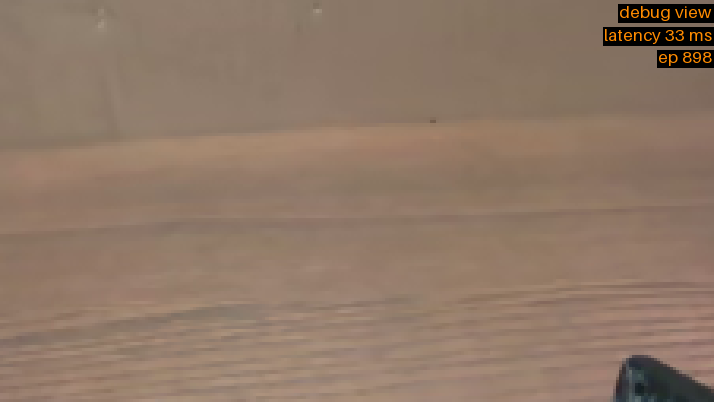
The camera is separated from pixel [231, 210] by 50cm.
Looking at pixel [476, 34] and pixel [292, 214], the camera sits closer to pixel [292, 214].
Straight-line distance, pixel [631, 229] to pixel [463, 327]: 16cm.
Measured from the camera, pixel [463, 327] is 39cm away.
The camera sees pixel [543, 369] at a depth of 36cm.
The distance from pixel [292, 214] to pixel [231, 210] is 5cm.
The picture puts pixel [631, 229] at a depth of 48cm.
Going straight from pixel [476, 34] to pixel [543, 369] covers 34cm.
